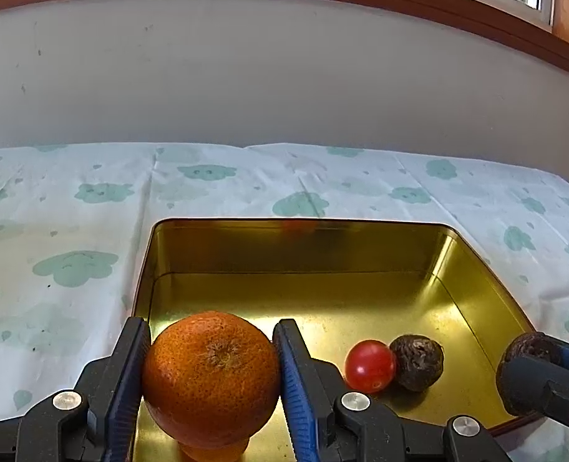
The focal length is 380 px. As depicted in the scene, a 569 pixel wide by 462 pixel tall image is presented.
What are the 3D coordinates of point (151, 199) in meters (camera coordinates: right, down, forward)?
(-0.132, -0.031, 0.367)

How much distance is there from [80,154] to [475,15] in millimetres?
713

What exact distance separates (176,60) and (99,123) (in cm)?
17.2

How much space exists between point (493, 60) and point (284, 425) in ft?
2.47

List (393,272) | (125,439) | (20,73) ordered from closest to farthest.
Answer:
(125,439) < (393,272) < (20,73)

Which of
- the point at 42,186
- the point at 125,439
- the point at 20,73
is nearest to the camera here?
the point at 125,439

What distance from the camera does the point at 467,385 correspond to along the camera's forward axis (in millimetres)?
223

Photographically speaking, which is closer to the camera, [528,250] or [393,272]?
[393,272]

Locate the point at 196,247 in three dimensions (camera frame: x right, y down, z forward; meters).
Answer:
(-0.062, 0.012, 0.267)

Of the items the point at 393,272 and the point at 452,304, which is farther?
the point at 393,272

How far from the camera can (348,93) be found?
62.8cm

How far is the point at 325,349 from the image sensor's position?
239 millimetres

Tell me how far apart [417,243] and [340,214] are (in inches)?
4.18

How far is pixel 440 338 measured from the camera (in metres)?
0.26

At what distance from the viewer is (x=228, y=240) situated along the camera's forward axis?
27.0 centimetres

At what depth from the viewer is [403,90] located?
2.100 feet

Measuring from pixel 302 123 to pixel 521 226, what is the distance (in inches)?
15.47

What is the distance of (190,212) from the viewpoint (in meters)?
0.36

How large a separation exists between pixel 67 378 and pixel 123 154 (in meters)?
0.33

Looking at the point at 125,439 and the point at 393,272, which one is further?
the point at 393,272

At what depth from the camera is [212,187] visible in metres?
0.40

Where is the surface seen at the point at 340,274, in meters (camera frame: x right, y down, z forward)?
(0.045, 0.035, 0.305)

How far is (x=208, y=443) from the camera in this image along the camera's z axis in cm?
9.4
